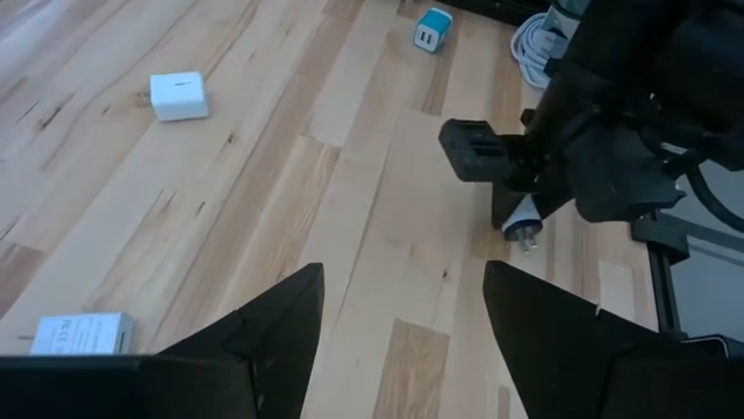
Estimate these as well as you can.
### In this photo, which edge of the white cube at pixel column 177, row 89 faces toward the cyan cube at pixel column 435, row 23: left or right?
Right.

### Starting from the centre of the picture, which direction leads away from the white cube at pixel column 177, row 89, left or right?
Right.

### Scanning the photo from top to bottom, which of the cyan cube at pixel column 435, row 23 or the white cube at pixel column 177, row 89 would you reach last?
The white cube.

